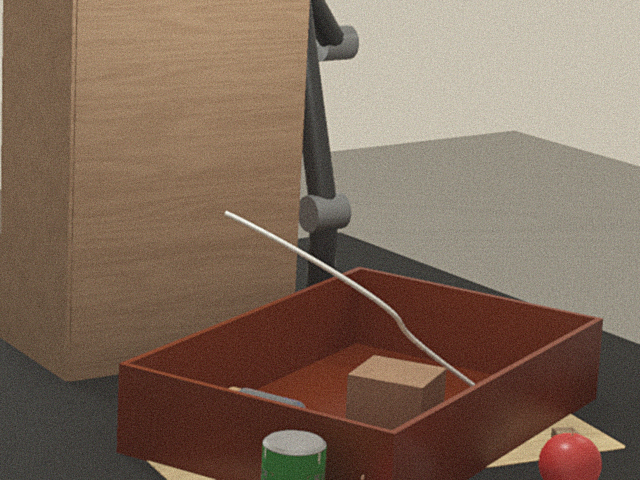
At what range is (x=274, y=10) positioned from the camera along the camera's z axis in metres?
2.912

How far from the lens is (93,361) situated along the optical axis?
9.481 ft

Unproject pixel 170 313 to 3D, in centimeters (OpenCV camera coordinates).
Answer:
(-21.5, 10.5, 294.1)

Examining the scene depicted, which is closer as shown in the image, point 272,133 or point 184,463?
point 184,463

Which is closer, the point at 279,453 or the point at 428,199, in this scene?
the point at 279,453

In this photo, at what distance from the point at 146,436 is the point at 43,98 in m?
0.540

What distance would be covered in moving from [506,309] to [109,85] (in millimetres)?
658

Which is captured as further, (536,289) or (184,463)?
(536,289)

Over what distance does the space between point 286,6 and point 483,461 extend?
2.400ft

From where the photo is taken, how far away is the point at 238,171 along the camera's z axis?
9.662ft

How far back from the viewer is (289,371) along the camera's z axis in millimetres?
2945

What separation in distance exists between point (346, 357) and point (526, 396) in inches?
16.01

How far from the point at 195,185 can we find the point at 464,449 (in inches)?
23.71

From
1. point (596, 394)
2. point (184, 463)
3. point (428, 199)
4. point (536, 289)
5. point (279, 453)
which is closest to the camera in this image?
point (279, 453)

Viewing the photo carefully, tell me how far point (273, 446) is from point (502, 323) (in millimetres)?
695

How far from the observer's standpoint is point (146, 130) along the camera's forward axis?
9.336ft

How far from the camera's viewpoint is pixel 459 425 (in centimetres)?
254.0

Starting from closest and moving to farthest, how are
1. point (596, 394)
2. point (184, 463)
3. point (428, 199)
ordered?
1. point (184, 463)
2. point (596, 394)
3. point (428, 199)

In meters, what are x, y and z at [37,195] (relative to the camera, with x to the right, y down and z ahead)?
(-0.399, -0.063, 2.894)

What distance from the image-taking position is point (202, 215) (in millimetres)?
2930

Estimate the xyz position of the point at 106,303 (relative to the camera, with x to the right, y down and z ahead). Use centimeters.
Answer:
(-30.0, 8.9, 287.8)

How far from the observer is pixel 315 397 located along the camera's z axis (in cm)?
285.5

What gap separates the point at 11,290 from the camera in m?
3.002
